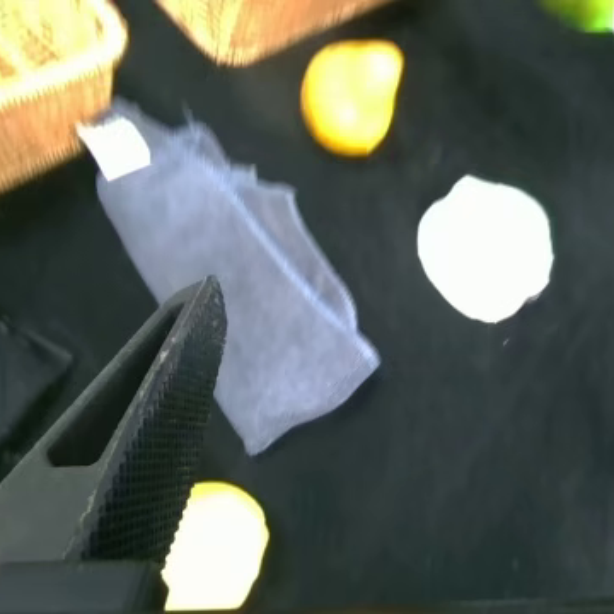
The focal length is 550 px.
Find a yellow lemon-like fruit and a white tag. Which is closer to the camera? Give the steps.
Yellow lemon-like fruit: at (353, 70), depth ≈ 37.5 cm
White tag: at (115, 144), depth ≈ 29.7 cm
Comparison: 29.7 < 37.5
Answer: white tag
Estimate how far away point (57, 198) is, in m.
0.299
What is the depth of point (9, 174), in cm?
28.5
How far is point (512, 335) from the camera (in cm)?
41.8
